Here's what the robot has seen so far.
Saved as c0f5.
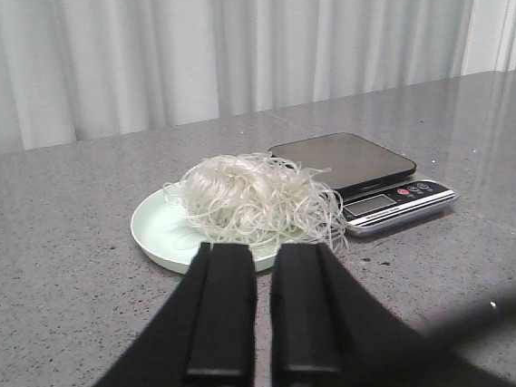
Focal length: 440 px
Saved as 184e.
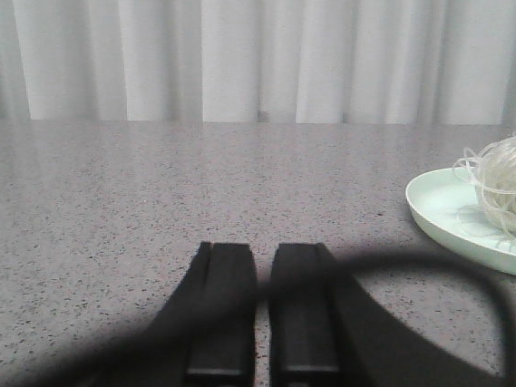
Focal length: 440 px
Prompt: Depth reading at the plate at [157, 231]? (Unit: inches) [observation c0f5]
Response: 18.0

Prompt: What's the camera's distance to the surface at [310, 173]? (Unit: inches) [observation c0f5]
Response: 19.7

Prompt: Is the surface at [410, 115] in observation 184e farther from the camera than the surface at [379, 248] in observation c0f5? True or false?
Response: True.

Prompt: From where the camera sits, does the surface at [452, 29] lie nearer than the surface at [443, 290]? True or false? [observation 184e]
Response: False.

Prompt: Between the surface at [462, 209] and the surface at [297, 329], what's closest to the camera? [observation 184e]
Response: surface at [297, 329]

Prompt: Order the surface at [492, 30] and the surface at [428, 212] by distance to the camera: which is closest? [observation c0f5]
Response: surface at [428, 212]

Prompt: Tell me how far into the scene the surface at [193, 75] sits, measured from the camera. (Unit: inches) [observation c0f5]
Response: 30.7

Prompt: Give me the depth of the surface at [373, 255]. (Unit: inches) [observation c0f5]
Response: 16.4

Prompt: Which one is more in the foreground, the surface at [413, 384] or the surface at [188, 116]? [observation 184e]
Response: surface at [413, 384]

